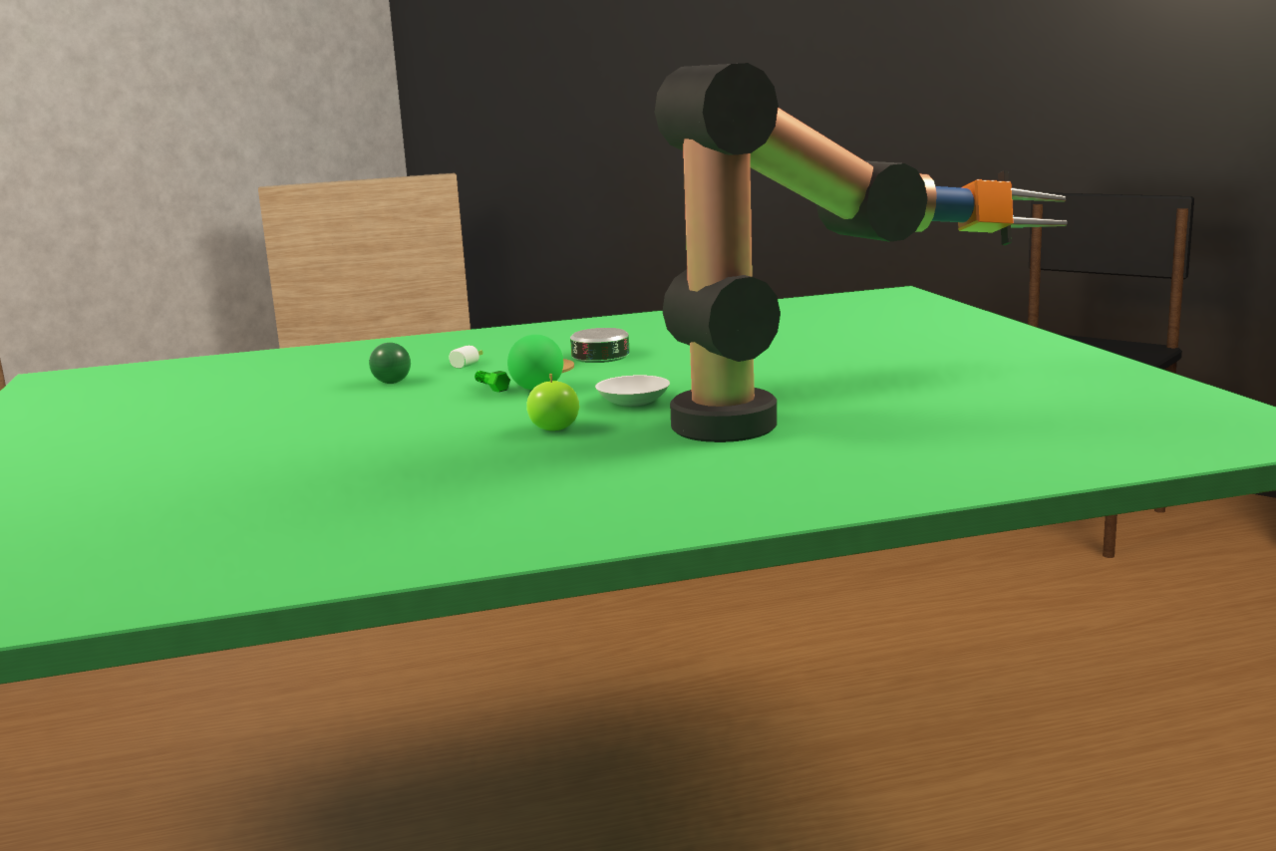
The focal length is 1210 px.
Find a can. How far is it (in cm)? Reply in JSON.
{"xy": [599, 345], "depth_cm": 171.1}
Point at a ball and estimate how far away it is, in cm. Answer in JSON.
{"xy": [534, 361], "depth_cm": 154.5}
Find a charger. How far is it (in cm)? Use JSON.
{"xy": [465, 357], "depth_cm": 172.1}
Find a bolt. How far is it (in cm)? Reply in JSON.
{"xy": [493, 380], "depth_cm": 158.3}
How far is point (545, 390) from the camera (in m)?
1.38
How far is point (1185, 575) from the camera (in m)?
2.89
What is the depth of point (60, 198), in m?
4.29
